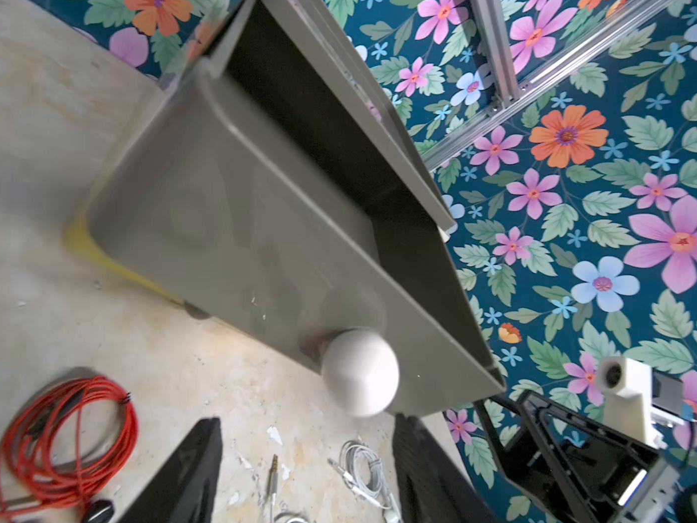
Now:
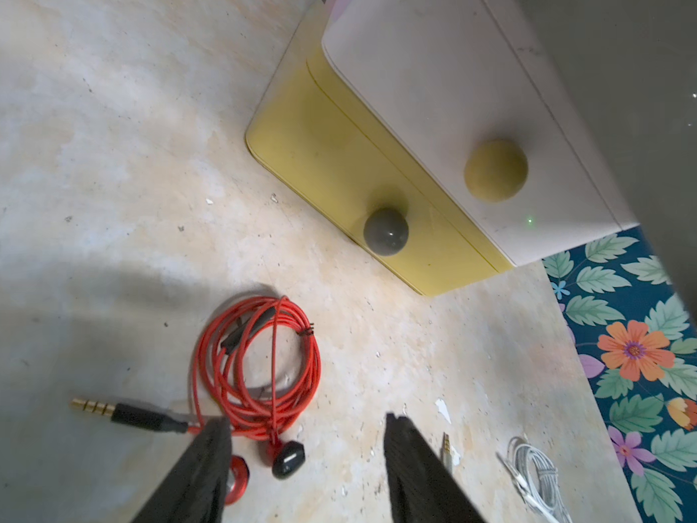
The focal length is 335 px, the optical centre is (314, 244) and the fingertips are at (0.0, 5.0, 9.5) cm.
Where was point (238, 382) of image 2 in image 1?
[45, 462]
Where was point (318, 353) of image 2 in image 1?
[136, 417]
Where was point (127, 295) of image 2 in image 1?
out of view
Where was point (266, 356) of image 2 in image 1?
[79, 432]
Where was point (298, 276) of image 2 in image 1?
[121, 351]
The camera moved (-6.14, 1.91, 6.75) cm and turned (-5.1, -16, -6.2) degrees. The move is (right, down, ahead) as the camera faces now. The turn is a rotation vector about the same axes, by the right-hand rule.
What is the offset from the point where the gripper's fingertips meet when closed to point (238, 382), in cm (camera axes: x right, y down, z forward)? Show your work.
In image 1: (45, 462)
Lens distortion: small
Corrected for the turn = (45, 462) rotated by (5.1, 16, 6.2) degrees = (166, 373)
Parallax in x = 166 - 238 = -72 px
Pixels from centre = 166 - 314 = -148 px
Depth = (focal length * move right - pixels from centre * move ahead) / parallax = (335 * (-6.14) - (-148) * 6.75) / (-72) = (-2056.9 - (-999)) / (-72) = -1057.9 / (-72) = 14.7 cm
Right of the camera: about -3.3 cm
Down from the camera: about 5.7 cm
Offset = (right, down, depth) - fingertips = (-3.3, 5.7, 14.7) - (0.0, 5.0, 9.5) = (-3.3, 0.7, 5.2) cm
If I closed now, would that point be between the fingertips? no
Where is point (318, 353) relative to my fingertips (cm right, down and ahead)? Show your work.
In image 1: (136, 417)
Lens distortion: small
Corrected for the turn = (136, 417) rotated by (5.1, 16, 6.2) degrees = (234, 353)
Parallax in x = 234 - 318 = -84 px
Pixels from centre = 234 - 314 = -80 px
Depth = (focal length * move right - pixels from centre * move ahead) / parallax = (335 * (-6.14) - (-80) * 6.75) / (-84) = (-2056.9 - (-540)) / (-84) = -1516.9 / (-84) = 18.1 cm
Right of the camera: about 0.3 cm
Down from the camera: about 5.5 cm
Offset = (right, down, depth) - fingertips = (0.3, 5.5, 18.1) - (0.0, 5.0, 9.5) = (0.3, 0.5, 8.6) cm
If I closed now, would that point be between the fingertips? no
